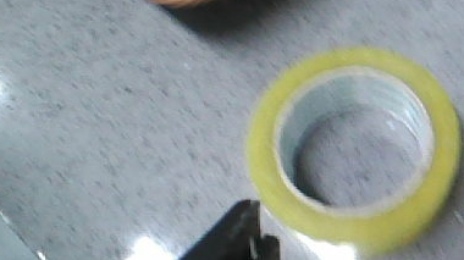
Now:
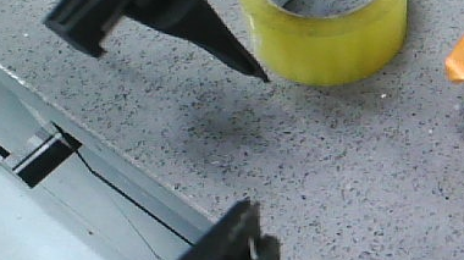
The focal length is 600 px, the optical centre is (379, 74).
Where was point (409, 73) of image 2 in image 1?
[449, 256]
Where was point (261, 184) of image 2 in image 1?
out of view
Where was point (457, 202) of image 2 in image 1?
out of view
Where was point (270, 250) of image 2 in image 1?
on the gripper
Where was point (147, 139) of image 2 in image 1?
out of view
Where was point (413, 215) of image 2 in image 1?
out of view
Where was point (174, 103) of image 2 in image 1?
out of view
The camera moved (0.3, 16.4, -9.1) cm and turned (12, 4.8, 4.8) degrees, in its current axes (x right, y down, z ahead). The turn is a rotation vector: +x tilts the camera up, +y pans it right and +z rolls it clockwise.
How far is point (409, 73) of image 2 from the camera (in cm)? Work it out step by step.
Same point in image 1: (449, 256)
Lens distortion: small
With the camera's turn undone = (449, 256) rotated by (-12, -4.8, -4.8) degrees = (424, 397)
Shift in y = 397 - 73 = 324 px
Pixels from centre = 397 - 74 = 323 px
Depth = (focal length · move down - pixels from centre · move ahead) / shift = (600 · 16.4 - 323 · (-9.1)) / 324 = (9840 - (-2939.3)) / 324 = 12779.3 / 324 = 39.4 cm
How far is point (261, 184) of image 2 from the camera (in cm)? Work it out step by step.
Same point in image 1: out of view, so can't triangulate
Depth ≈ 34.5 cm
